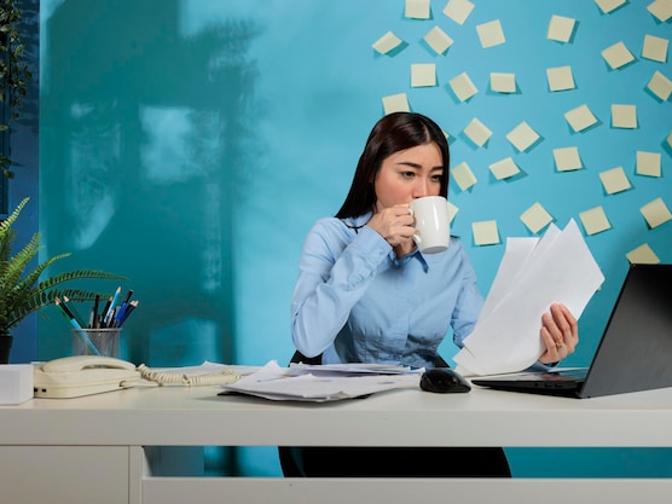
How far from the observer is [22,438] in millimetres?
918

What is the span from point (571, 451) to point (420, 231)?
4.04 ft

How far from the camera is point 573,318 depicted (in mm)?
1169

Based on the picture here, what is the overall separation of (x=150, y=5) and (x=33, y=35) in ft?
1.17

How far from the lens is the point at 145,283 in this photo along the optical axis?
238 cm

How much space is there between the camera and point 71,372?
41.0 inches

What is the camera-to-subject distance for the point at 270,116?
238 centimetres

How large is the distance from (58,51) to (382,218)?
1.39 meters

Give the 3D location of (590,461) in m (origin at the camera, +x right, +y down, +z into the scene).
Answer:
(0.72, 0.60, 2.32)

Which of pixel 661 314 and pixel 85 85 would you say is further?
pixel 85 85

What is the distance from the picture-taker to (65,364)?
1.06 meters

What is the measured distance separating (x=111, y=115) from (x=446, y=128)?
38.7 inches

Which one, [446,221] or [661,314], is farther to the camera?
[446,221]

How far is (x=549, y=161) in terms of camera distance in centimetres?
235

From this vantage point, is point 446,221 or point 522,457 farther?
point 522,457

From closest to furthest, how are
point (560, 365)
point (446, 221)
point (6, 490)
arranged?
point (6, 490) < point (446, 221) < point (560, 365)

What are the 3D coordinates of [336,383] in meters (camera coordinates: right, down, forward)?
(0.00, 0.17, 1.06)

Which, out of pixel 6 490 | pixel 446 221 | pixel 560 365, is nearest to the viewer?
pixel 6 490

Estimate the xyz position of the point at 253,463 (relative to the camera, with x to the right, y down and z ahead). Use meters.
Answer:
(-0.24, 0.61, 2.34)

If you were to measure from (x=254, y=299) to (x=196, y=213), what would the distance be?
0.99 ft

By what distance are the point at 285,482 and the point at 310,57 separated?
1.70 metres

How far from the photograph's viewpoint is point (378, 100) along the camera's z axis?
237 centimetres

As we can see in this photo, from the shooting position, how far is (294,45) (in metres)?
2.38
